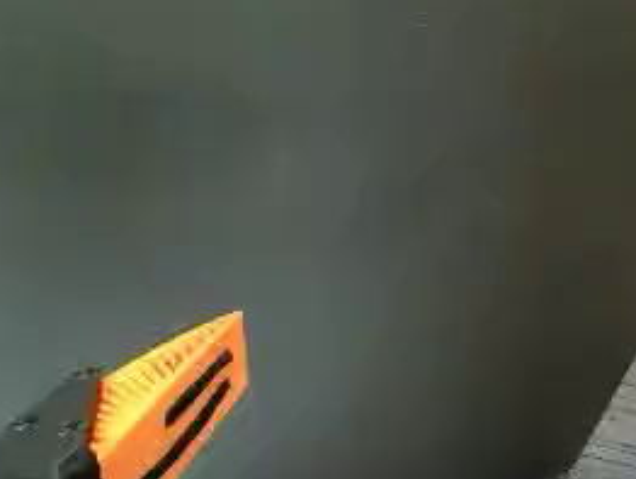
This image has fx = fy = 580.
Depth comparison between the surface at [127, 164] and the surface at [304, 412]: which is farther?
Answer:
The surface at [304, 412].
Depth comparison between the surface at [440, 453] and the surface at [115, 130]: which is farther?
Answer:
The surface at [440, 453].
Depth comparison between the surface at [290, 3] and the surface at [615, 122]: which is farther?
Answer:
The surface at [615, 122].
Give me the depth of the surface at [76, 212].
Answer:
Roughly 39.0cm.
